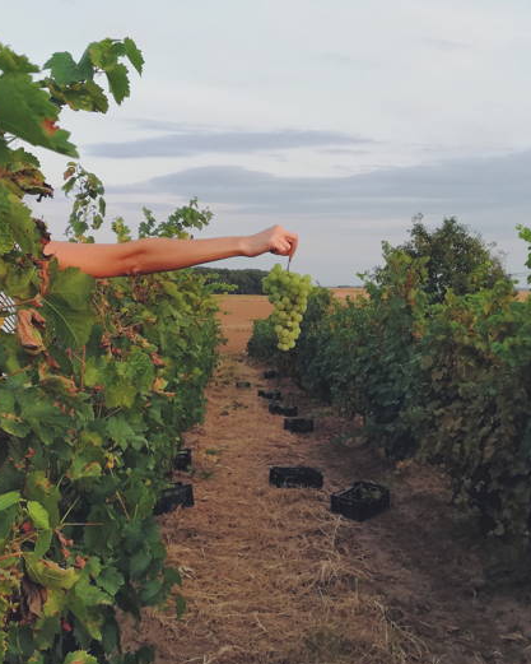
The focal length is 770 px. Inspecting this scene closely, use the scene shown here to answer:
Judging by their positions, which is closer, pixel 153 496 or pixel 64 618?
pixel 64 618

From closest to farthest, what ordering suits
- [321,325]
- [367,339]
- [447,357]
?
[447,357] < [367,339] < [321,325]

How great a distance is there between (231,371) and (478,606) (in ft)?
60.2

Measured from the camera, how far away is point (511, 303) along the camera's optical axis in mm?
6565

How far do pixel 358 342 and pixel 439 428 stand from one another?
15.3 feet

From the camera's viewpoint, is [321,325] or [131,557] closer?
[131,557]

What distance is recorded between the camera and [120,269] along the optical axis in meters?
2.20

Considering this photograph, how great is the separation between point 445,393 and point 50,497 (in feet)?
18.7

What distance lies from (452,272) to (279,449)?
2928 cm

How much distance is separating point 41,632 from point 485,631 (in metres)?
3.69

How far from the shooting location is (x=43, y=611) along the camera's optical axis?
198 centimetres

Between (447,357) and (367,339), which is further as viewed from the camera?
(367,339)

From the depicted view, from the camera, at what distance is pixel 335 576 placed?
5831 mm

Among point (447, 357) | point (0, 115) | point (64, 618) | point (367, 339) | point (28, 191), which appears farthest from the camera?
point (367, 339)

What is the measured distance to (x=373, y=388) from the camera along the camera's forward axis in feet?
32.5

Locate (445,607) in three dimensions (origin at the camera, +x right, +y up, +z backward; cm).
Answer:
(126, -193, -546)

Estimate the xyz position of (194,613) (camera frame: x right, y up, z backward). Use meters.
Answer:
(-0.47, -1.88, -5.25)

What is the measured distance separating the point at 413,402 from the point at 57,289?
6.84 meters

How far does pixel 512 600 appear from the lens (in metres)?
5.49

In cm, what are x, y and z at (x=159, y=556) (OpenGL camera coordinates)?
(-44, -93, -325)

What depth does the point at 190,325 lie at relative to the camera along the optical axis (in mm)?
7384

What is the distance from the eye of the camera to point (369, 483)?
7784mm

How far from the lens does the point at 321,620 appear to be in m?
5.11
